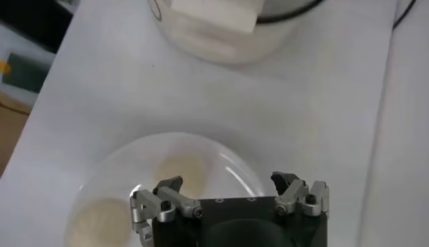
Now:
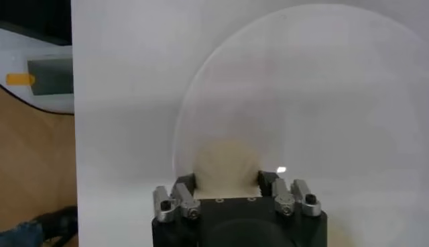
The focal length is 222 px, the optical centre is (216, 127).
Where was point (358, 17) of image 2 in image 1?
[227, 148]
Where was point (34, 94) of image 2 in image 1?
[2, 81]
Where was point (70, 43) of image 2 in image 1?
[56, 52]
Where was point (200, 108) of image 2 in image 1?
[106, 171]
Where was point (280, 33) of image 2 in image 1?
[176, 141]
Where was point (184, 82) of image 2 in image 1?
[105, 148]
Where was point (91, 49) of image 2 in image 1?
[49, 104]
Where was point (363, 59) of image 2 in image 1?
[225, 174]
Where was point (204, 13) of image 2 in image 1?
[137, 108]
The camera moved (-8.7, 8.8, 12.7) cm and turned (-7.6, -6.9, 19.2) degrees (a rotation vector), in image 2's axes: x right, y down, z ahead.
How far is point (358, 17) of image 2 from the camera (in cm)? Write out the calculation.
Same point in image 1: (227, 148)
Lens distortion: small
With the camera's turn undone = (227, 148) rotated by (7.6, 6.9, -19.2) degrees = (255, 110)
Parallax in x = 255 - 358 = -103 px
Pixels from centre = 255 - 216 = 39 px
Depth = (focal length * move right - pixels from centre * move ahead) / parallax = (222 * (-8.7) - 39 * 12.7) / (-103) = (-1931.4 - 495.3) / (-103) = -2426.7 / (-103) = 23.6 cm
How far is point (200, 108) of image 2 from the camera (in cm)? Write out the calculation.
Same point in image 1: (106, 171)
Lens distortion: small
With the camera's turn undone = (106, 171) rotated by (7.6, 6.9, -19.2) degrees = (154, 167)
Parallax in y = 167 - 108 = 59 px
Pixels from centre = 167 - 127 = 40 px
Depth = (focal length * move down - pixels from centre * move ahead) / parallax = (222 * 8.8 - 40 * 12.7) / 59 = (1953.6 - 508) / 59 = 1445.6 / 59 = 24.5 cm
